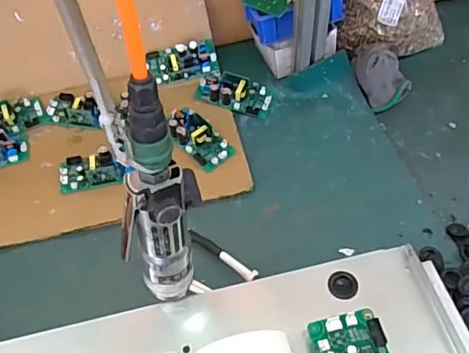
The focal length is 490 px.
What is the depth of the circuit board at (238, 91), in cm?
76.8
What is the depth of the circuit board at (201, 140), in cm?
71.7
